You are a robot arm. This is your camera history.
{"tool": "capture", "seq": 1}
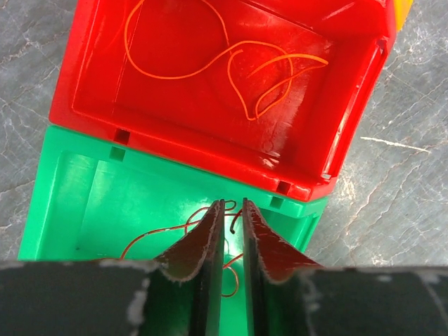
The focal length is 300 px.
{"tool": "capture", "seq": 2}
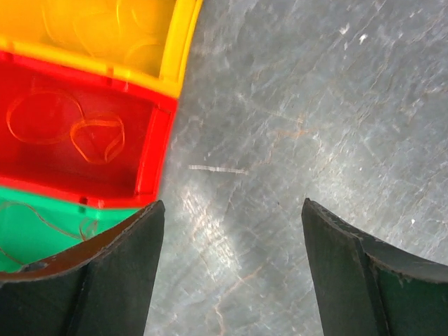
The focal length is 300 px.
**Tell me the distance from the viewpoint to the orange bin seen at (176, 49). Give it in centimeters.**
Approx. 30.7 centimeters

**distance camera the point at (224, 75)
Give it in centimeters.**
Approx. 35.3 centimeters

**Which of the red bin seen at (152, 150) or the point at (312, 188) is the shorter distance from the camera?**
The red bin seen at (152, 150)

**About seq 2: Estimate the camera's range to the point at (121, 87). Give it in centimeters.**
Approx. 27.6 centimeters

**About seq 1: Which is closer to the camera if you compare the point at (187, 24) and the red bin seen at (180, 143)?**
The red bin seen at (180, 143)

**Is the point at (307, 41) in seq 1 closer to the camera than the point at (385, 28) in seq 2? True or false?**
True

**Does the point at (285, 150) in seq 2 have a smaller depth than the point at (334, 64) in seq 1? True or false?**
False

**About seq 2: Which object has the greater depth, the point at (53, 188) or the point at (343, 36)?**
The point at (343, 36)

